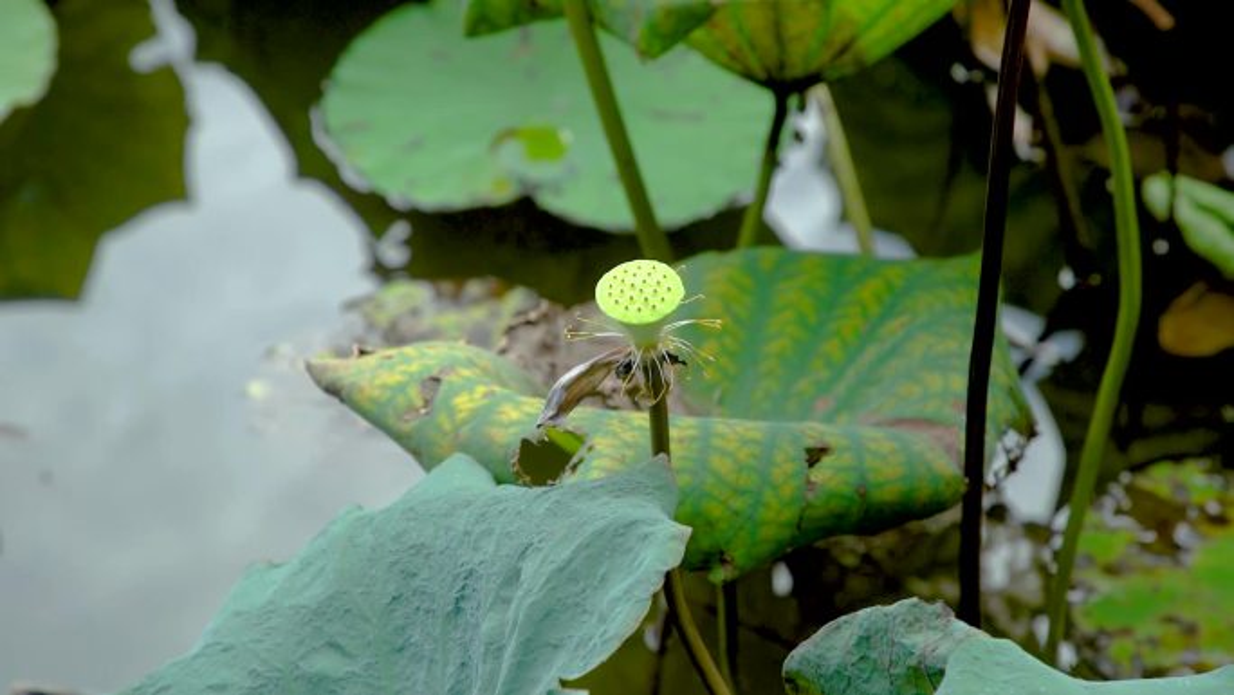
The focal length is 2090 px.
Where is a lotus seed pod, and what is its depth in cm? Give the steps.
Location: (639, 291)
Endpoints: (596, 296), (684, 287)
Span in the image = √((684 − 596)² + (296 − 287)²) = 88 px
Actual span ≈ 4.5 cm
Distance = focal length × actual span / span in the image = 2090 × 4.5 / 88 = 106.9 cm
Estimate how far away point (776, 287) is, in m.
1.498
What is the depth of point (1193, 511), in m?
1.557
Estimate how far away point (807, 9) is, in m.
1.428
